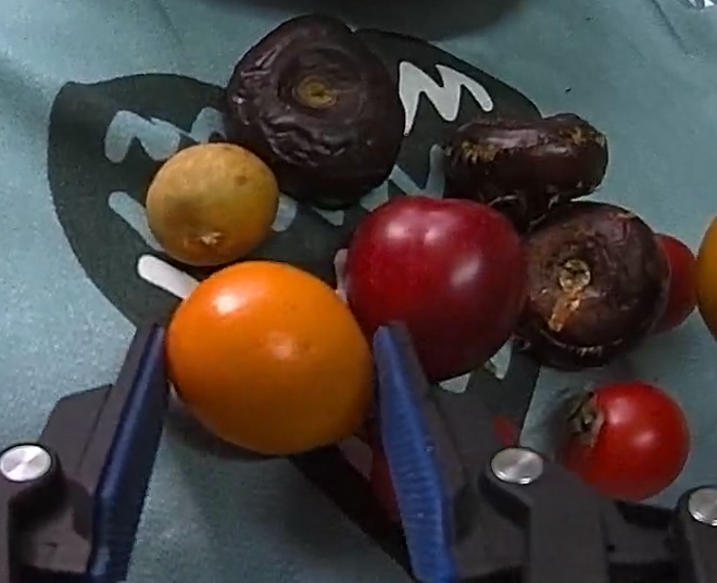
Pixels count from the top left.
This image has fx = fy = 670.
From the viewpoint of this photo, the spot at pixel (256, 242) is 13.8 centimetres away.
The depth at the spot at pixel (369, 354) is 12.6 centimetres.
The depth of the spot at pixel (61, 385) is 12.2 centimetres.
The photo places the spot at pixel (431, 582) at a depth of 7.7 centimetres.
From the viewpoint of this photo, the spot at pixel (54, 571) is 6.7 centimetres away.
